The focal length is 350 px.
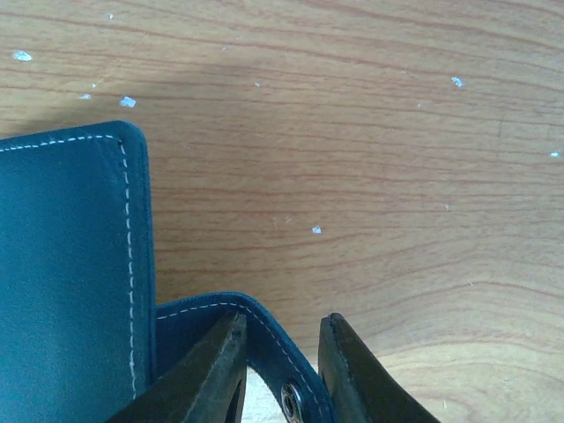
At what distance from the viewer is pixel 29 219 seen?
0.301ft

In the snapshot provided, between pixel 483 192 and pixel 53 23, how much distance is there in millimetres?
158

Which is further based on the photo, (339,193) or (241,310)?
(339,193)

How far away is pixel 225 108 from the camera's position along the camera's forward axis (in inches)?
4.56

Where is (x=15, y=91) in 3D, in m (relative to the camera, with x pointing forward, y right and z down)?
(0.108, -0.084, -0.038)

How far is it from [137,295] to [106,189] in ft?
0.095

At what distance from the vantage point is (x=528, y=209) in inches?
5.09

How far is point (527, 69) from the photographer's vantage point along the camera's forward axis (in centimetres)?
12.9

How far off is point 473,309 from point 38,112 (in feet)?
0.540

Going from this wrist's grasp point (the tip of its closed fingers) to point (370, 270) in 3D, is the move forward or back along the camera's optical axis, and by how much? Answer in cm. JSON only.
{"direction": "forward", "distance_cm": 2.6}

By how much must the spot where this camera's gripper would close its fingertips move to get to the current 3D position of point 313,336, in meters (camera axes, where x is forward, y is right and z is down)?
(0.024, 0.009, 0.011)

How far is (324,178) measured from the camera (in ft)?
0.393

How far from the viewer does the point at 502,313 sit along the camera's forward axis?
0.128 meters

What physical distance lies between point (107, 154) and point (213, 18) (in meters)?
0.061

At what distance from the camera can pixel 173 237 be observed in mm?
114

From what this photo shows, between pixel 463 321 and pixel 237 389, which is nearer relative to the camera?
pixel 237 389

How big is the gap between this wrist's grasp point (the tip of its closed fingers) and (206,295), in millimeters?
26

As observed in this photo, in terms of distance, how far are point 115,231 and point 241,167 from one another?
0.045 m

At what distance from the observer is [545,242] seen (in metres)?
0.130

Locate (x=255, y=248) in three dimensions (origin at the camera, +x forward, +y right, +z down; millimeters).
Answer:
(117, -9, 13)

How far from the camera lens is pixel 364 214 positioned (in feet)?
0.399

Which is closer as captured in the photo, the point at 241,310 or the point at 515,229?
the point at 241,310

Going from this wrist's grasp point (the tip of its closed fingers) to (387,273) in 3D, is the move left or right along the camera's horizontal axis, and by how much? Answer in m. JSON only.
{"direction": "right", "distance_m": 0.036}

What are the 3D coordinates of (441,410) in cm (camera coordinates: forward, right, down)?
(12.5, 5.9, 7.4)

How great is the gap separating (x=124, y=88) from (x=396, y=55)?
94mm
